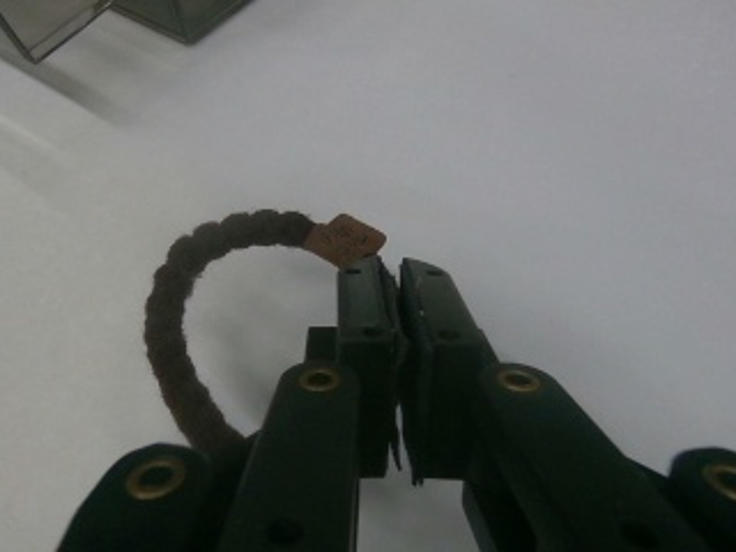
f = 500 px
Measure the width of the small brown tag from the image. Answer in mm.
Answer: approx. 15 mm
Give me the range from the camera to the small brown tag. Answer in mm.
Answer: approx. 114 mm
